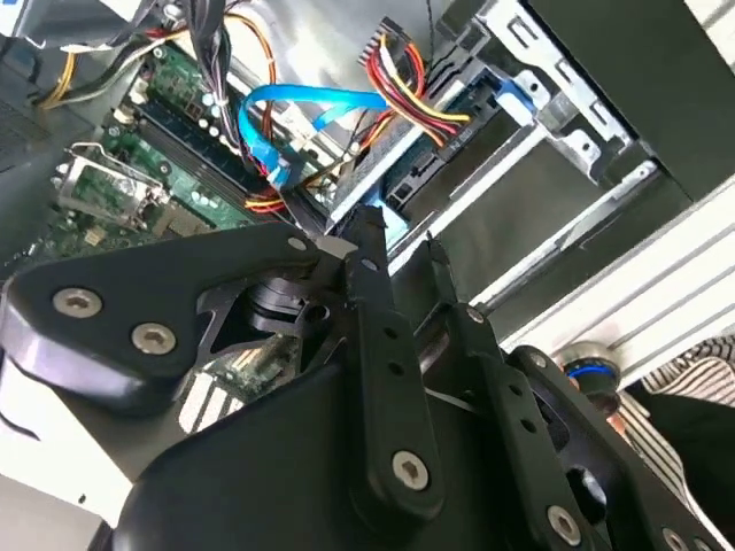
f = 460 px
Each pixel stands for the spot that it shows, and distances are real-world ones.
From the spot at x=116, y=416 to the spot at x=712, y=163 it is 8.7 inches.
The estimated depth of the spot at x=116, y=416 from the camera is 2.5 inches.
The estimated depth of the spot at x=641, y=375 from the camera is 18.8 inches.
Measured from the camera, the spot at x=722, y=265 sits behind the spot at x=712, y=163 by 8.8 inches.
